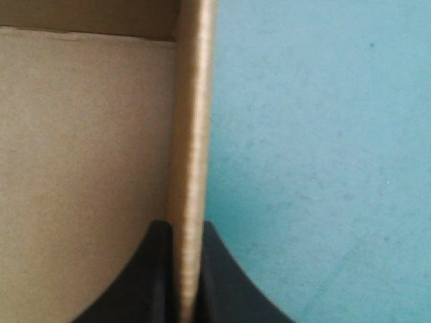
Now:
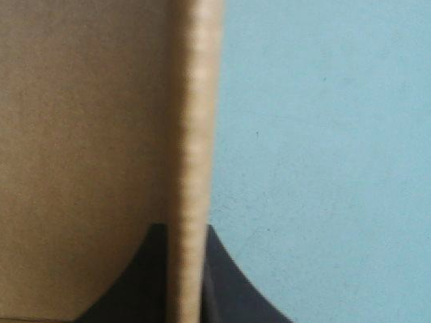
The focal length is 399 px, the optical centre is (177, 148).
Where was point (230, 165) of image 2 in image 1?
[316, 92]
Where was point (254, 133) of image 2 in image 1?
[376, 14]
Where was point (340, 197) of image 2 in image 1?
out of view
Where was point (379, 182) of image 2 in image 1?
out of view
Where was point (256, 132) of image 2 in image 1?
[382, 12]
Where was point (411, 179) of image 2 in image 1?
out of view
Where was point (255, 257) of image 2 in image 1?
[363, 284]
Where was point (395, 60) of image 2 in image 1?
out of view
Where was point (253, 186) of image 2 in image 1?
[367, 136]
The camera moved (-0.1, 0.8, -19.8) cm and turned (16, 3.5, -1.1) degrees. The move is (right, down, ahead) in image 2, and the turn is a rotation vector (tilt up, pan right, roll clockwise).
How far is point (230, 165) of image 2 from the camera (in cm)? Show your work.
Same point in image 1: (316, 92)
Lens distortion: small
With the camera's turn undone = (316, 92) rotated by (-16, -3.5, 1.1) degrees = (289, 207)
Shift in x = 289 − 230 = 59 px
Pixels from centre = 289 − 177 = 112 px
Depth = (focal length × move right − pixels from centre × move ahead) / shift = (399 × (-0.1) − 112 × (-19.8)) / 59 = (-39.9 − (-2217.6)) / 59 = 2177.7 / 59 = 36.9 cm
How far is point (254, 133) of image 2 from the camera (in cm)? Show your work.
Same point in image 1: (376, 14)
Lens distortion: small
With the camera's turn undone = (376, 14) rotated by (-16, -3.5, 1.1) degrees = (339, 135)
Shift in x = 339 − 254 = 85 px
Pixels from centre = 339 − 177 = 162 px
Depth = (focal length × move right − pixels from centre × move ahead) / shift = (399 × (-0.1) − 162 × (-19.8)) / 85 = (-39.9 − (-3207.6)) / 85 = 3167.7 / 85 = 37.3 cm
